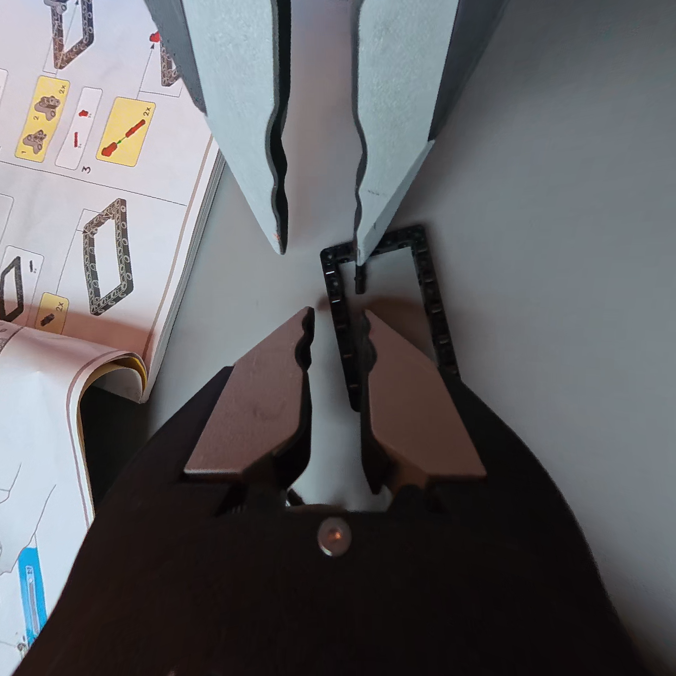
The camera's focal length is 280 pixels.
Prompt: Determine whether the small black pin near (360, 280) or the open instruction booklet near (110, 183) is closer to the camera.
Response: small black pin

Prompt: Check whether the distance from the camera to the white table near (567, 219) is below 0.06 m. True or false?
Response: false

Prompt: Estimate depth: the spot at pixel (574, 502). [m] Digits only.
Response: 0.135

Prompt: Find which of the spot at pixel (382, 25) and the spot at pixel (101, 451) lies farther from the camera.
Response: spot at pixel (101, 451)

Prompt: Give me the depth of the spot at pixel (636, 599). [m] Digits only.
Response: 0.129

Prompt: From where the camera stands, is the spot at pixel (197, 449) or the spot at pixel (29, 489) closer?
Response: spot at pixel (197, 449)

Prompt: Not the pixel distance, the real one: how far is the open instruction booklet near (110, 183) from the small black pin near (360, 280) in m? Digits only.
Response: 0.169

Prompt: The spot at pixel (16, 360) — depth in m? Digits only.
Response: 0.135

